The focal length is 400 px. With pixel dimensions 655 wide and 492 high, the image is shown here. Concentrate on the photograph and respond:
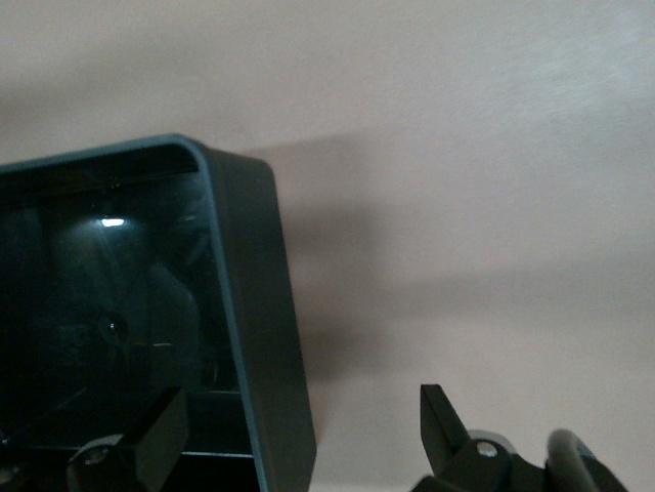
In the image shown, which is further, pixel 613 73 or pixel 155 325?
pixel 155 325

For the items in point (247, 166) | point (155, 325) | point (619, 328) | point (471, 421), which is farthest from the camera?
point (155, 325)

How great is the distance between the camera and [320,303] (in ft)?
0.865

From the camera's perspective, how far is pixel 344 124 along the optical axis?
23.7cm

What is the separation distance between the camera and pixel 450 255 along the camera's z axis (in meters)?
0.240

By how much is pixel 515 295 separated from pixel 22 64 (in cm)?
36.3

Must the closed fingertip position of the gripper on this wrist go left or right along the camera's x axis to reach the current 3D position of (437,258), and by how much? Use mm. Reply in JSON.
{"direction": "right", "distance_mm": 76}

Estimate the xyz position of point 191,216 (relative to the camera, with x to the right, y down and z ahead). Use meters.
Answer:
(-0.091, -0.020, 0.261)

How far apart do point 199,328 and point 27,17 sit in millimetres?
240

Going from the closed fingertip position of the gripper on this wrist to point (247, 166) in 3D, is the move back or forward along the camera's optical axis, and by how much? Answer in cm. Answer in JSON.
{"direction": "forward", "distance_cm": 3.2}

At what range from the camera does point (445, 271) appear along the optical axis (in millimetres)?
242

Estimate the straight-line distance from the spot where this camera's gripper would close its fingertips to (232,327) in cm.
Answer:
4.0

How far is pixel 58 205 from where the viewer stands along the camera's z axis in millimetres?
282

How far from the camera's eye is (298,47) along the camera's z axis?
23.4 cm

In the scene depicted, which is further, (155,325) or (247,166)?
(155,325)

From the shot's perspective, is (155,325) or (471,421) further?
(155,325)

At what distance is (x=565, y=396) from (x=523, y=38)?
211mm

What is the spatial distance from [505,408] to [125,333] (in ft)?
0.891

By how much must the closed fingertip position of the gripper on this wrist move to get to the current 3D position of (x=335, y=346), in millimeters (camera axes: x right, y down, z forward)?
(14, 7, 104)

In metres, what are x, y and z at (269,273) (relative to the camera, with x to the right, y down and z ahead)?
(-0.032, 0.014, 0.213)

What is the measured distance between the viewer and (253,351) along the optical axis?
0.572 ft

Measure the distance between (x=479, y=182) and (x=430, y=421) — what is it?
0.477 feet

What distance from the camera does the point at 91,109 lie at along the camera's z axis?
269mm

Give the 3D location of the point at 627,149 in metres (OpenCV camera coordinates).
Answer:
(0.159, -0.052, 0.209)

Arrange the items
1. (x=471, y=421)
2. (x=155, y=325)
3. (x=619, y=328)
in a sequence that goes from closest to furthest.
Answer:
(x=619, y=328) < (x=471, y=421) < (x=155, y=325)

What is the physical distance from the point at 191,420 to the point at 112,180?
0.599 ft

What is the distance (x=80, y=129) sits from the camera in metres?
0.274
